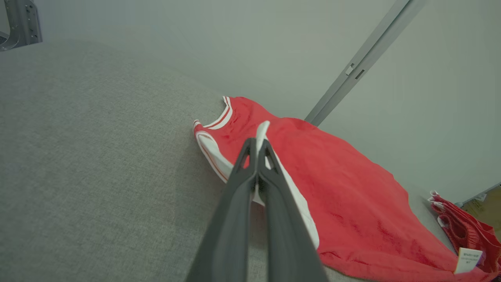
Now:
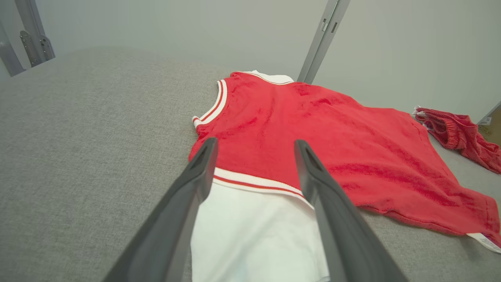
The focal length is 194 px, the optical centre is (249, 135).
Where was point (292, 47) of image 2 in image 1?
[310, 84]
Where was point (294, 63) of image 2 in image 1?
[307, 100]
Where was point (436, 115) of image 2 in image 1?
[457, 215]
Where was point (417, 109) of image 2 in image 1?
[434, 197]
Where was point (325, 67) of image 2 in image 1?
[338, 112]
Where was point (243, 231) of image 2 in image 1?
out of view
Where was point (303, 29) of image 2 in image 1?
[326, 68]
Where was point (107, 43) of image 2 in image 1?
[102, 28]
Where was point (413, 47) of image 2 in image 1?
[434, 113]
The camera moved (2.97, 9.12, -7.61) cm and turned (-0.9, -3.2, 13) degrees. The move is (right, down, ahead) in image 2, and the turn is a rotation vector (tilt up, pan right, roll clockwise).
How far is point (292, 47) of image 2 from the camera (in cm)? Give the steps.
Same point in image 1: (310, 84)
Lens distortion: small
Without the rotation = (310, 84) rotated by (0.9, 3.2, -13) degrees = (309, 66)
Parallax in y = 66 - 47 = 19 px
Pixels from centre = 66 - 135 = -69 px
Depth = (focal length * move down - pixels from centre * move ahead) / parallax = (194 * 9.12 - (-69) * (-7.61)) / 19 = (1769.28 - 525.09) / 19 = 1244.19 / 19 = 65.5 cm
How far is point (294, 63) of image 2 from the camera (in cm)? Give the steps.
Same point in image 1: (307, 100)
Lens distortion: small
Without the rotation = (307, 100) rotated by (0.9, 3.2, -13) degrees = (309, 83)
Parallax in y = 83 - 63 = 20 px
Pixels from centre = 83 - 135 = -52 px
Depth = (focal length * move down - pixels from centre * move ahead) / parallax = (194 * 9.12 - (-52) * (-7.61)) / 20 = (1769.28 - 395.72) / 20 = 1373.56 / 20 = 68.7 cm
